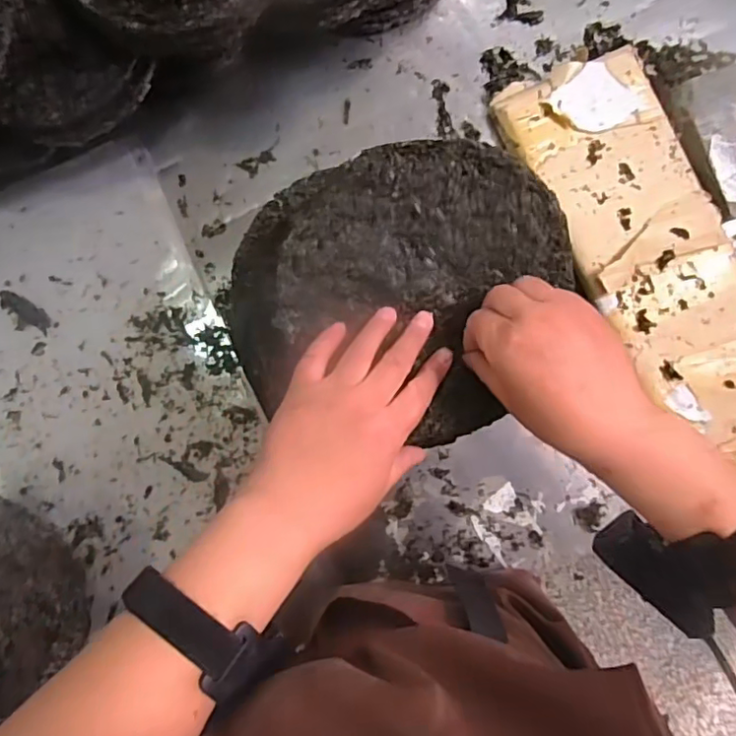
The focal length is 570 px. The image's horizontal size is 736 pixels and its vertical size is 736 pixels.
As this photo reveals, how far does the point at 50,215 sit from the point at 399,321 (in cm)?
42.3

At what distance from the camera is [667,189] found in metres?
0.587

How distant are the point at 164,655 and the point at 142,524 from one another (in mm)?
331

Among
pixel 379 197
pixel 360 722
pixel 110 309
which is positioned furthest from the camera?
pixel 110 309

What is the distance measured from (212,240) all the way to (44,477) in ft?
0.971

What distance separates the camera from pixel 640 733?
0.220 meters

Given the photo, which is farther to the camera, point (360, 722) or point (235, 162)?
point (235, 162)

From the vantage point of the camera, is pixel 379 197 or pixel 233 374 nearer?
pixel 379 197

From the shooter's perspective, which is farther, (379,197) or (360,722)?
(379,197)

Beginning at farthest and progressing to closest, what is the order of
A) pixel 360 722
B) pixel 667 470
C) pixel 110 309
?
pixel 110 309 > pixel 667 470 > pixel 360 722

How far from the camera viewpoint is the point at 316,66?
1.957 feet

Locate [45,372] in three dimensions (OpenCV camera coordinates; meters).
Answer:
(-0.333, 0.003, 0.575)

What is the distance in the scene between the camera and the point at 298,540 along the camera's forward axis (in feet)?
1.030

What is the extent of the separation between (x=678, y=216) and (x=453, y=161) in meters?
0.337

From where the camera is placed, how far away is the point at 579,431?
327 mm

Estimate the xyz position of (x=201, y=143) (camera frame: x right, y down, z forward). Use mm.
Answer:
(-185, -251, 607)

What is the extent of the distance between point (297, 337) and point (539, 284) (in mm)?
161

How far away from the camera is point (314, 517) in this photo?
12.59 inches

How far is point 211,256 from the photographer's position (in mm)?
599

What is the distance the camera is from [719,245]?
590 mm

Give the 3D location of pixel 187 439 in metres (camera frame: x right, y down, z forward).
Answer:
(-0.185, 0.070, 0.580)

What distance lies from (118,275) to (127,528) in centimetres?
25.8

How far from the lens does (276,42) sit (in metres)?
0.590
